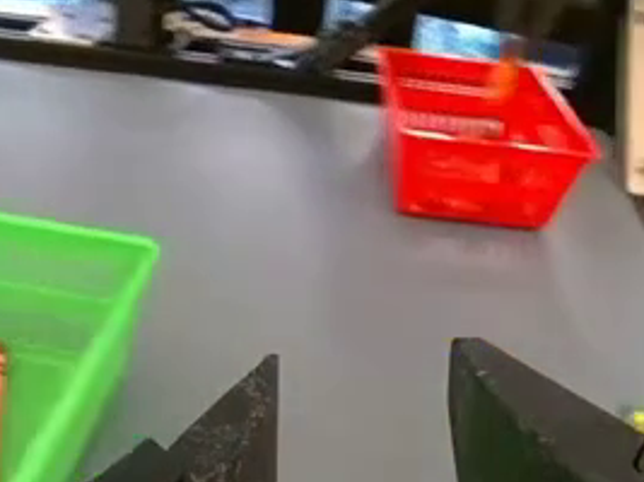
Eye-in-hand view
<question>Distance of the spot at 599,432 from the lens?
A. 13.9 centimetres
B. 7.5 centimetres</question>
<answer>B.</answer>
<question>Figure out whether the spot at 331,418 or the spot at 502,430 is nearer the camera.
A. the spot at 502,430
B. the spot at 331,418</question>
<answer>A.</answer>
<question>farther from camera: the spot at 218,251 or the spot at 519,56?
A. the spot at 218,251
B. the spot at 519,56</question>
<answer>B.</answer>
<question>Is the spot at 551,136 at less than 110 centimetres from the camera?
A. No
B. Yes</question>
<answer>B.</answer>
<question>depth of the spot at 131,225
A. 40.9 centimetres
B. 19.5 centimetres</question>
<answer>A.</answer>
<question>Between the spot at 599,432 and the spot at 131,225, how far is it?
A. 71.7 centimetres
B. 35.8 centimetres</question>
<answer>B.</answer>
